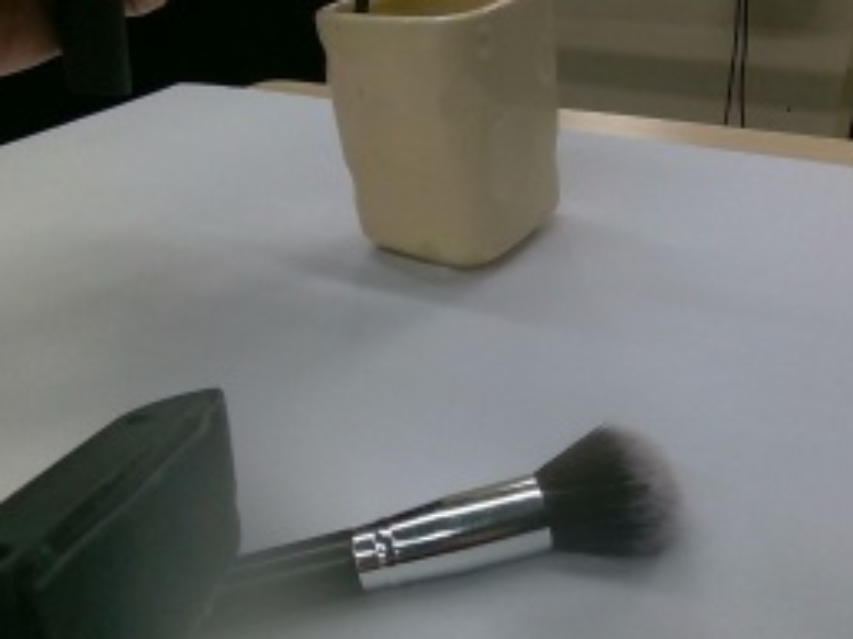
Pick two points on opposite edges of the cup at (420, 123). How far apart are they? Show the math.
Physical size ≈ 9.6 cm
Opposite edges: (336, 126), (554, 120)
Size in pixels = √((554 − 336)² + (126 − 120)²) = 218 px
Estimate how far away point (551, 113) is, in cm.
32.5
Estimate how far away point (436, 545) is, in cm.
18.7
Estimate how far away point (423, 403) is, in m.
0.254
